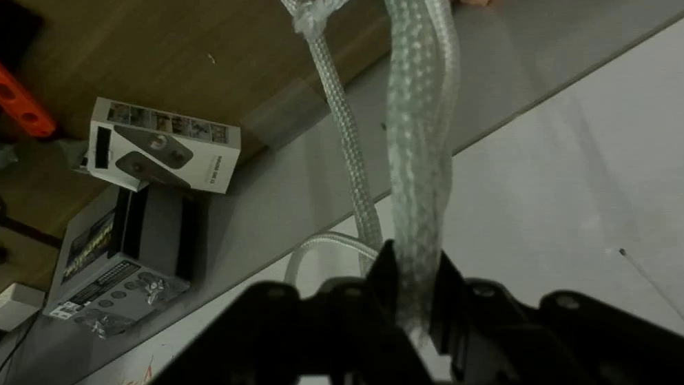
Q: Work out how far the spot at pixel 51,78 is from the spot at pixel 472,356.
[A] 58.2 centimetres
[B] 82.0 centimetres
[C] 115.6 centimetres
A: [B]
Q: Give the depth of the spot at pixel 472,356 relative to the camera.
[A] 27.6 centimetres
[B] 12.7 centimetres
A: [B]
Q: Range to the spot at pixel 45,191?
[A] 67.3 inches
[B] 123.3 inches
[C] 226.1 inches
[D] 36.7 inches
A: [D]
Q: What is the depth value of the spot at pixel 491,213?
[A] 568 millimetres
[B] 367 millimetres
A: [A]
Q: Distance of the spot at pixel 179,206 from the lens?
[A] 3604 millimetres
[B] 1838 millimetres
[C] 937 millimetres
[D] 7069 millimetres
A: [C]
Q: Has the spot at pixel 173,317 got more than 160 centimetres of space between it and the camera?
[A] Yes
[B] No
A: [B]
